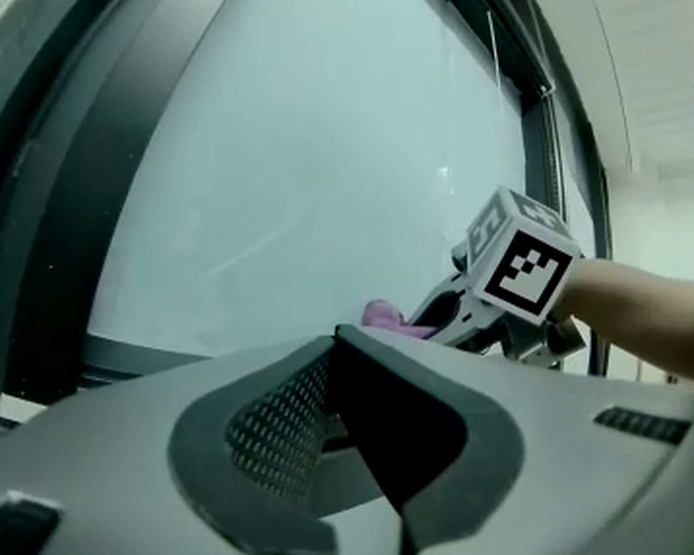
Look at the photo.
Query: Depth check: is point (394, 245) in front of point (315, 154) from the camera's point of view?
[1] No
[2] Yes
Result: [1] No
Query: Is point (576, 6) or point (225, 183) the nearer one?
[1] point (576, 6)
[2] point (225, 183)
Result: [2] point (225, 183)
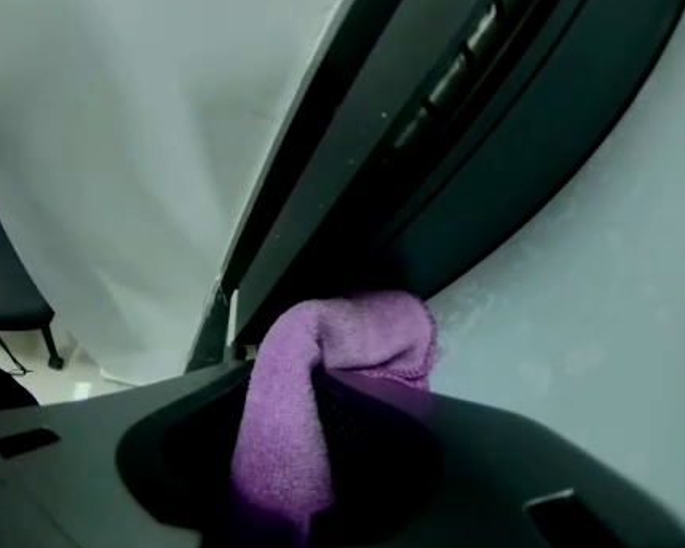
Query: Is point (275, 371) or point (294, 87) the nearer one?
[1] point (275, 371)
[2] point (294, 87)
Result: [1] point (275, 371)
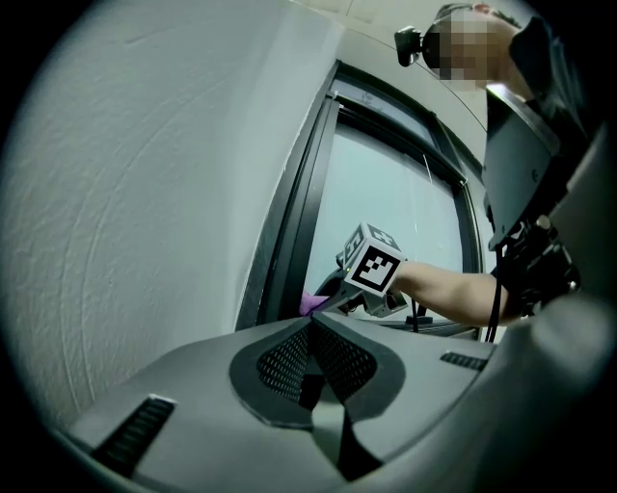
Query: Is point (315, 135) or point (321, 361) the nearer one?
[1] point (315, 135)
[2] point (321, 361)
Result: [2] point (321, 361)
